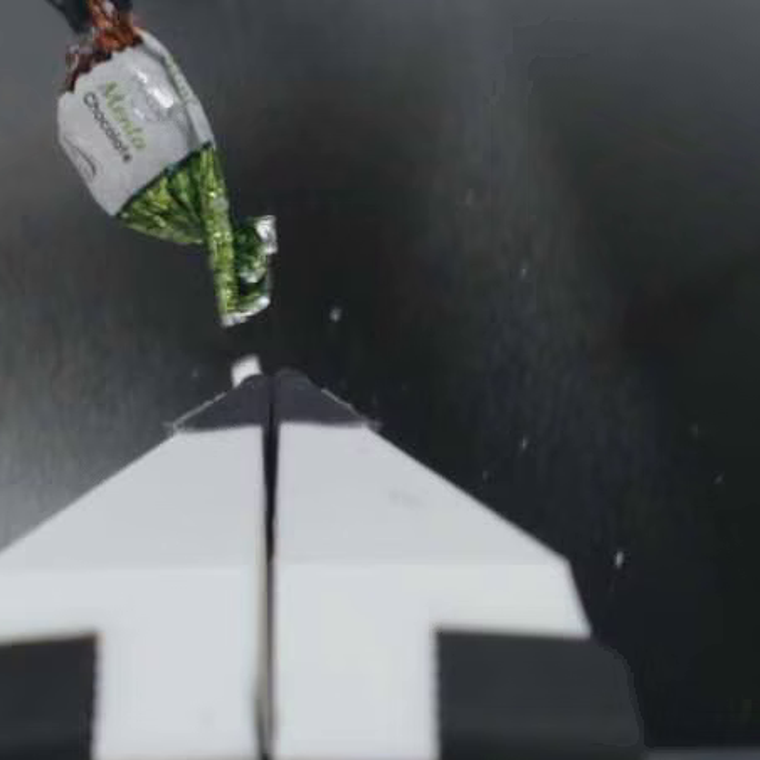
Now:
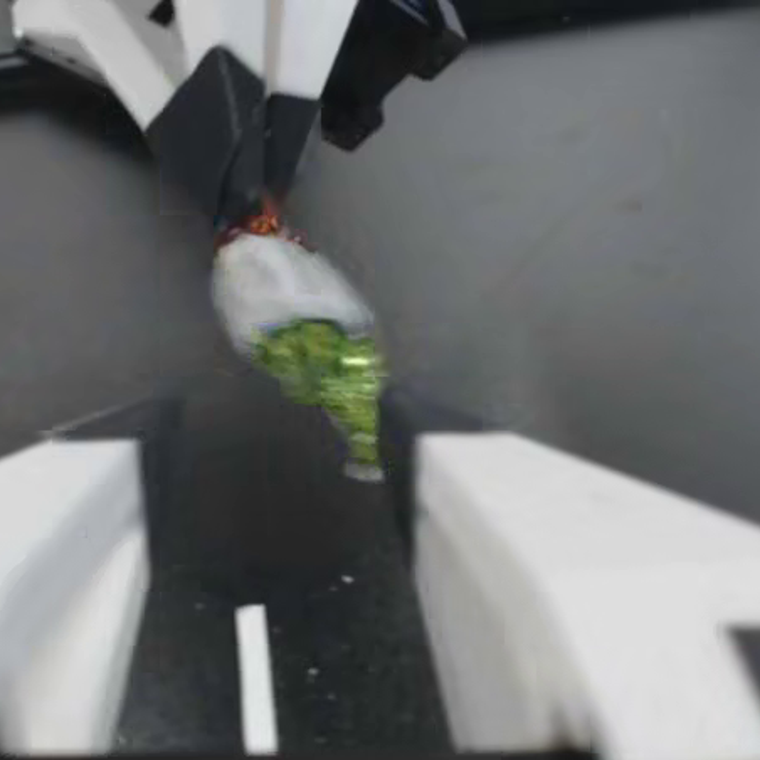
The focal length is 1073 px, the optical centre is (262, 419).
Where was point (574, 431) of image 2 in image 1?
[550, 103]
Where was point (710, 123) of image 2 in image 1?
out of view
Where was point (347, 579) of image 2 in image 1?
[334, 315]
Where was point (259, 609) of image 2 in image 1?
[252, 363]
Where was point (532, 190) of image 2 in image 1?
out of view
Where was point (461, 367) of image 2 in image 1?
[421, 56]
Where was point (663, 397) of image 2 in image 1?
[644, 42]
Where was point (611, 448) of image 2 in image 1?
[592, 113]
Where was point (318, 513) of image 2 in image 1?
[295, 252]
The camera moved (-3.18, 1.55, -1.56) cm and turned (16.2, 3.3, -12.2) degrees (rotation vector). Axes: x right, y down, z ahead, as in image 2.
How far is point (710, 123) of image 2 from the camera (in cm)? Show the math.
Same point in image 1: out of view, so can't triangulate
Depth: about 54.2 cm
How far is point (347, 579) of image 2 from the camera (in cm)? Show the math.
Same point in image 1: (334, 315)
Lens distortion: small
Without the rotation = (334, 315) rotated by (-16.2, -3.3, 12.2) degrees = (261, 630)
Shift in x = 261 - 347 = -86 px
Pixels from centre = 261 - 262 = -1 px
Depth = (focal length * move right - pixels from centre * move ahead) / shift = (1073 * (-3.18) - (-1) * (-1.56)) / (-86) = (-3412.14 - 1.56) / (-86) = -3413.7 / (-86) = 39.7 cm
